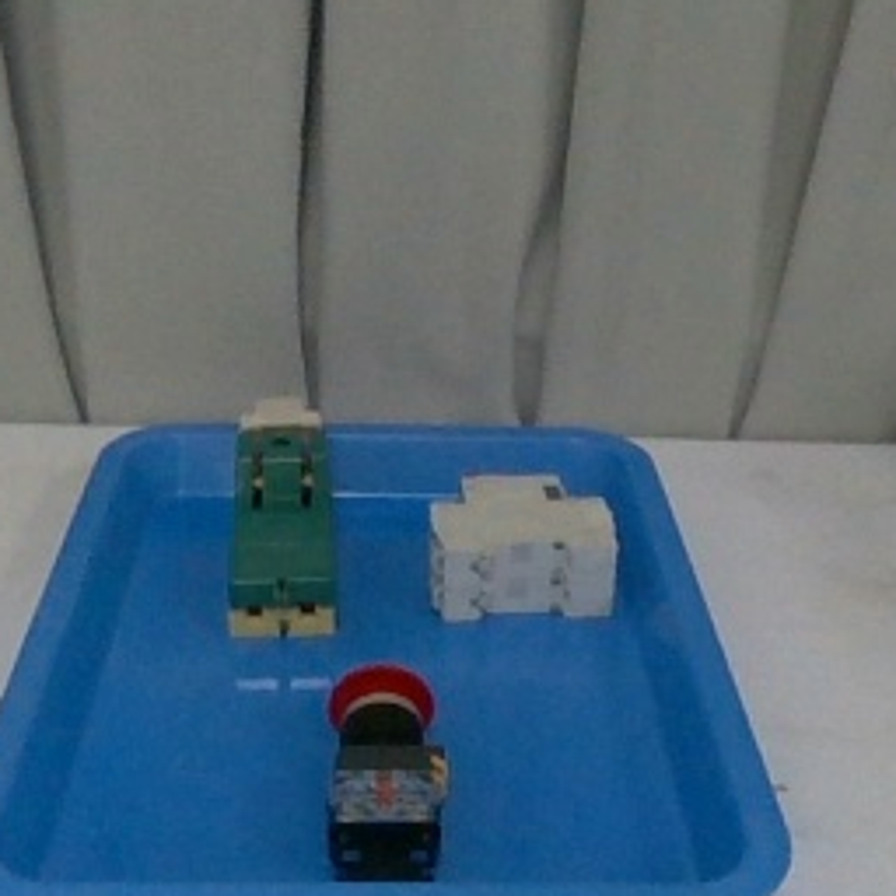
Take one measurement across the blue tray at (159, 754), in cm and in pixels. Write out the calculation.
Actual span ≈ 26.4 cm
Opposite edges: (13, 674), (730, 680)
Span in pixels = √((730 − 13)² + (680 − 674)²) = 717 px
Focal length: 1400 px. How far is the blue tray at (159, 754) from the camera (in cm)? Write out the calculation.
Distance = focal length × actual span ÷ span in pixels = 1400 × 26.4 ÷ 717 = 51.5 cm
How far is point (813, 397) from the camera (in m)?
0.733
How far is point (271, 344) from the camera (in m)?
0.704
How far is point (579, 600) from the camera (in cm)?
60.6
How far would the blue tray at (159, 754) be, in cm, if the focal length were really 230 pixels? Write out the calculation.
Distance = focal length × actual span ÷ span in pixels = 230 × 26.4 ÷ 717 = 8.5 cm
